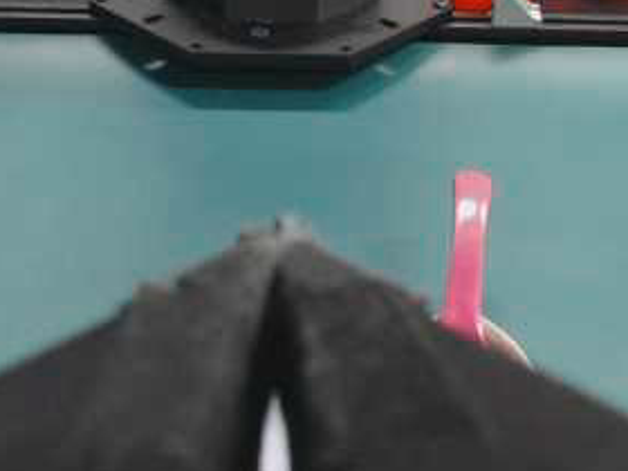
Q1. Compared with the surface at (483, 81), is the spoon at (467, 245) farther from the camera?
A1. Nope

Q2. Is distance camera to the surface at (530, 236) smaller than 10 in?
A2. Nope

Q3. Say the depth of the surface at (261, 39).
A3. 77.6 cm

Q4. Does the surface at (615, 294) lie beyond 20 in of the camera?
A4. Yep

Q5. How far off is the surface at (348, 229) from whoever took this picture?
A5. 66.4 cm

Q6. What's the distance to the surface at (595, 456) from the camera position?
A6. 7.4 cm

